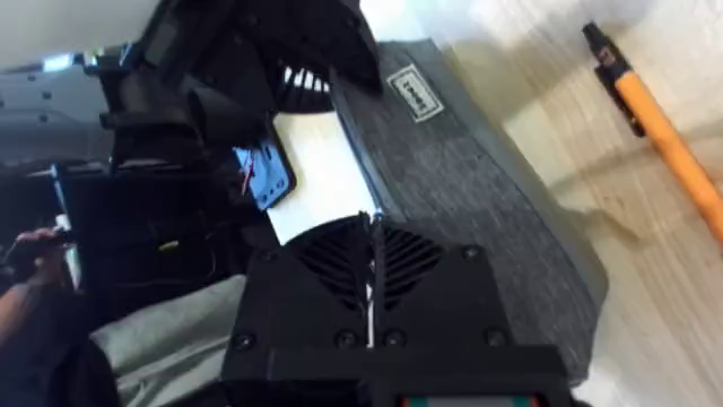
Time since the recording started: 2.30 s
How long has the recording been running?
2.30 s
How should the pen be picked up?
Grip it gently around the middle of its barrel.
Could you check if the bag at column 475, row 192 is closer to the camera than 10 cm? Answer yes or no.
no
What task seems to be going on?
A gripper seems to be handling a grey fabric pouch on a table, perhaps to open it or put something inside.
Where along the depth axis is the point at column 467, row 137, counting from the camera? Use a full sentence.
The depth of the point at column 467, row 137 is 24.3 cm.
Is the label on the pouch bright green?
No, the label is whitish with dark lettering.
the point at column 181, row 94 vs the point at column 460, row 221, which is further away
Use a full sentence.
In terms of distance to the camera, between the point at column 181, row 94 and the point at column 460, row 221 the larger belongs to the point at column 181, row 94.
Work out which of the orange pen at column 661, row 126 and the point at column 423, row 89 is closer to the camera. Use a full sentence.
In the comparison between the orange pen at column 661, row 126 and the point at column 423, row 89, the closer to the camera is the orange pen at column 661, row 126.
